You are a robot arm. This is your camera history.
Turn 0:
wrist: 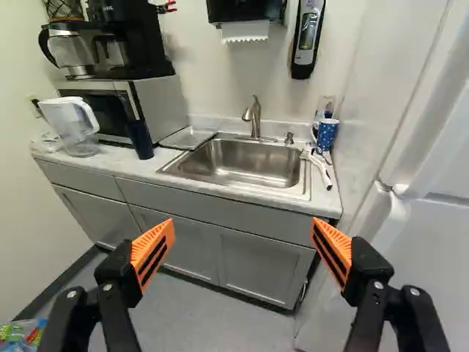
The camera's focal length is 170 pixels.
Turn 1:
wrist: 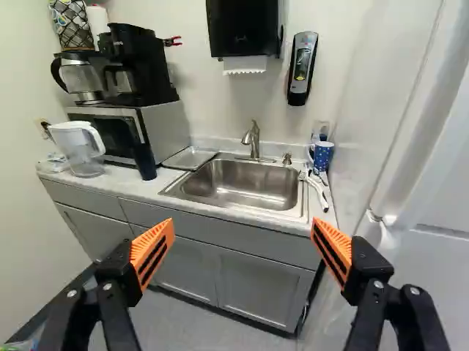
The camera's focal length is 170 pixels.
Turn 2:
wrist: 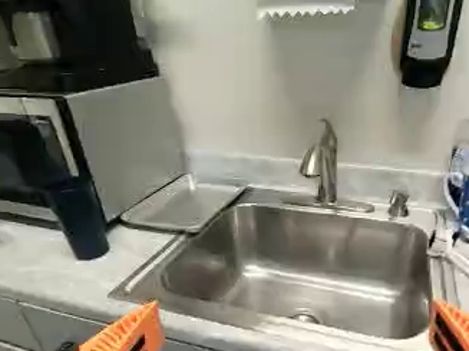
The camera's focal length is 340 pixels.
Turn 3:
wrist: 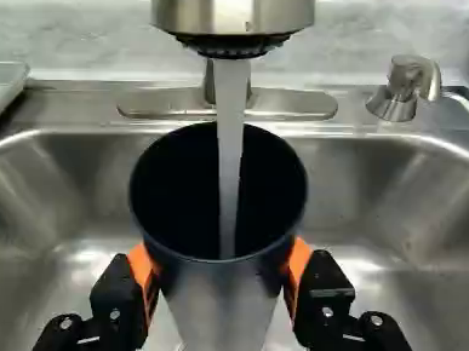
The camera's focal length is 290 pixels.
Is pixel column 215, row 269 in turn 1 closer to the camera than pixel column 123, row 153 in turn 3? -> no
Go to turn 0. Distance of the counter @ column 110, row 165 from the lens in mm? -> 794 millimetres
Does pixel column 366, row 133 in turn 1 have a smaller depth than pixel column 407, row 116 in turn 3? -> no
